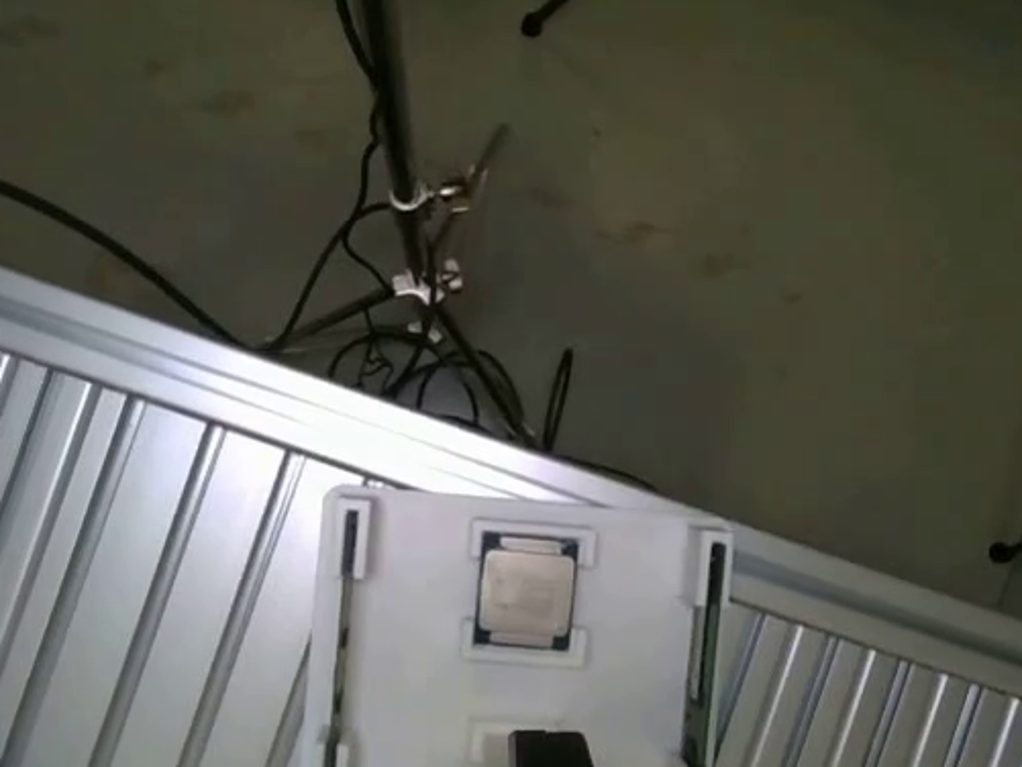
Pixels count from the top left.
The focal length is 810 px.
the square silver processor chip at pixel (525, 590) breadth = 4 cm
